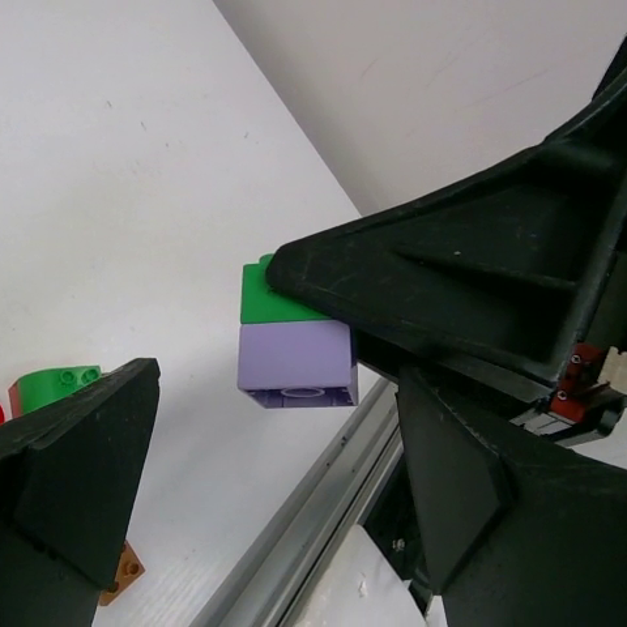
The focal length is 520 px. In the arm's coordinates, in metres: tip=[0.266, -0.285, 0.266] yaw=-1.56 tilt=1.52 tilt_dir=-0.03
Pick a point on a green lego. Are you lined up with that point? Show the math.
Green lego: pixel (35, 391)
Where the gripper would land if it went straight down: (274, 375)
Error right in the picture ≈ -0.021 m
Error up in the picture ≈ 0.073 m (measured parallel to the ground, though from here the point appears below the landing spot)
Picture right, in the arm's axes = (cos(yaw), sin(yaw)) = (cos(-1.56), sin(-1.56)) = (0.011, -1.000)
Picture up, in the arm's axes = (-sin(yaw), cos(yaw)) = (1.000, 0.011)
Move = error right × picture right + error up × picture up = -0.021 × (0.011, -1.000) + 0.073 × (1.000, 0.011) = (0.073, 0.022) m
New position = tip + move = (0.266, -0.285) + (0.073, 0.022) = (0.339, -0.263) m
Distance to move = √(0.073² + 0.022²) = 0.076 m
Lined up (within 0.02 m)? 0.076 ≥ 0.02, so no
